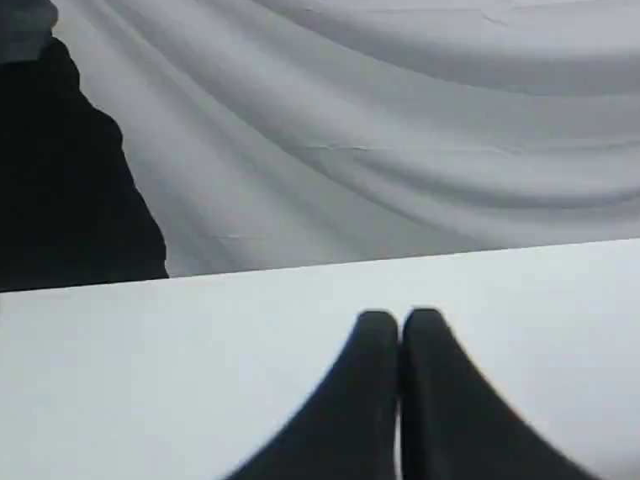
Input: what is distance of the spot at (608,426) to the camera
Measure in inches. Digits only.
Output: 18.1
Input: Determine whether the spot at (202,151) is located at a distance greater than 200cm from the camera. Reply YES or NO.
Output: NO
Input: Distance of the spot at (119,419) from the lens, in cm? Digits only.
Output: 53.4
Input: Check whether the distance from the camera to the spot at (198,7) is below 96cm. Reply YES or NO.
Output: NO
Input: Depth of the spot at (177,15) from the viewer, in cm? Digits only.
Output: 128.0
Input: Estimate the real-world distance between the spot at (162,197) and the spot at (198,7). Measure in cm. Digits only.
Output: 35.6
